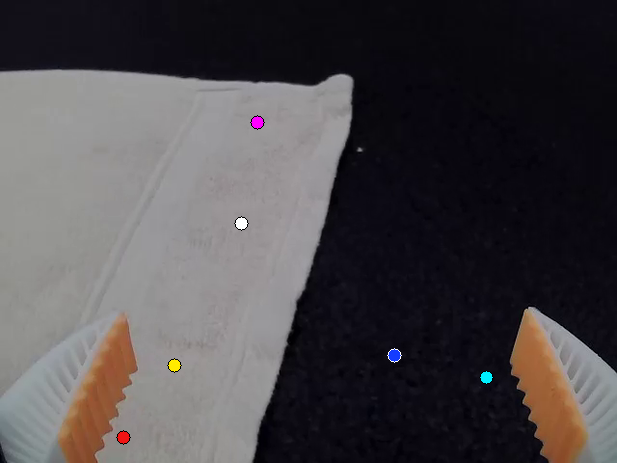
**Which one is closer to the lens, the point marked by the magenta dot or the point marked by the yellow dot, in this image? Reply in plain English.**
Should be the point marked by the yellow dot.

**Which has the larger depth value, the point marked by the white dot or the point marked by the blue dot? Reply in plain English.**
the point marked by the white dot

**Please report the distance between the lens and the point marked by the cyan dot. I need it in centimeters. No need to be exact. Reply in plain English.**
I'd say 19 cm.

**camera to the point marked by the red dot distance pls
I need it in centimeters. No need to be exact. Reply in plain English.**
Its depth is about 18 cm.

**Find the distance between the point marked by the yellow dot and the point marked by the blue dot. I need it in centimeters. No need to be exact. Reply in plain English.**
I'd say 8 cm.

